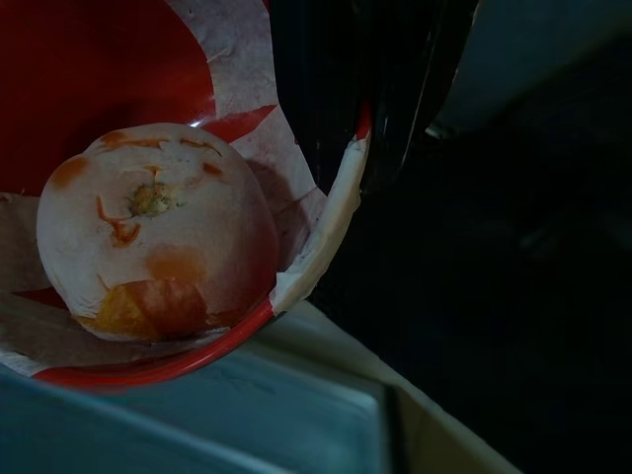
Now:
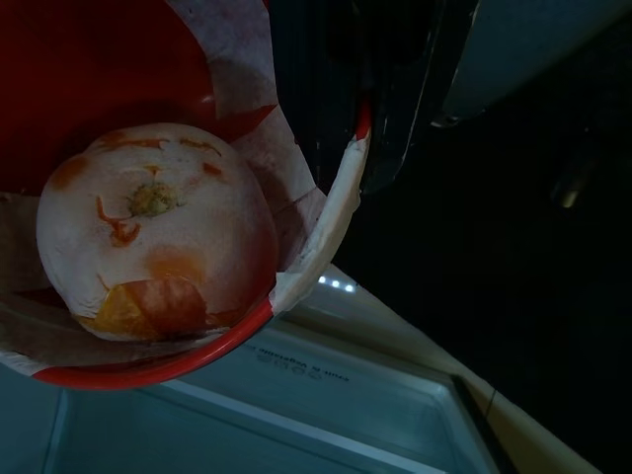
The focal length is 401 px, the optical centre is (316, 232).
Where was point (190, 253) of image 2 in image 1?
moved
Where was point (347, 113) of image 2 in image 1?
on the gripper
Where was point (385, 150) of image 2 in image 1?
on the gripper
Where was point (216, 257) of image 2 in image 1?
moved
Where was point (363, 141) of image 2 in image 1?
on the gripper
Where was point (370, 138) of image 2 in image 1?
on the gripper
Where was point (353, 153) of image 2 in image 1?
on the gripper
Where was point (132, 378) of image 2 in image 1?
on the gripper
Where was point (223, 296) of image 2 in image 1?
on the gripper
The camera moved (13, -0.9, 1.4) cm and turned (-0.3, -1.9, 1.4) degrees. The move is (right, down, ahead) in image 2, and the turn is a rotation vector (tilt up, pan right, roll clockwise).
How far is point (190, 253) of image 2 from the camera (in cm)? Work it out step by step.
In image 1: it moved, so can't triangulate
Depth by eye ≈ 9.8 cm
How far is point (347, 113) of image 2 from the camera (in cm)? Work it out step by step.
In image 1: it moves with the camera, so can't triangulate
Depth by eye ≈ 7.3 cm
